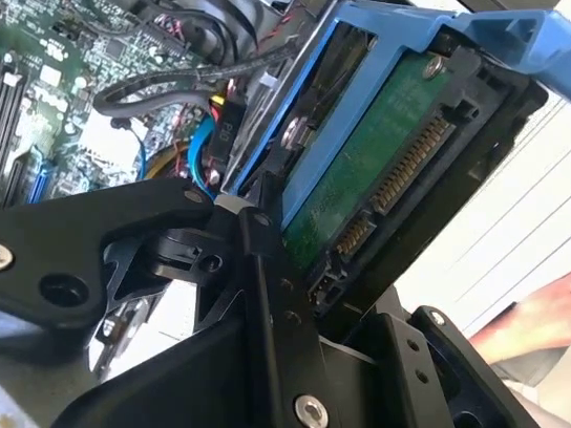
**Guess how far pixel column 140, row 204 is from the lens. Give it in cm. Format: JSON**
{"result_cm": 9.6}

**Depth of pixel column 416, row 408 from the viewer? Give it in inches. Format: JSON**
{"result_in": 3.0}

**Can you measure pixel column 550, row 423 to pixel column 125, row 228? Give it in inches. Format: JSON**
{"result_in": 33.6}

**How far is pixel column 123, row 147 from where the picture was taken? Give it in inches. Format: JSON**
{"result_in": 13.7}

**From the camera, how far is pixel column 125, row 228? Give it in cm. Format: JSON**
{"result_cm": 8.7}

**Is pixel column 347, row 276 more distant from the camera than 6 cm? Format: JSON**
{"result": true}

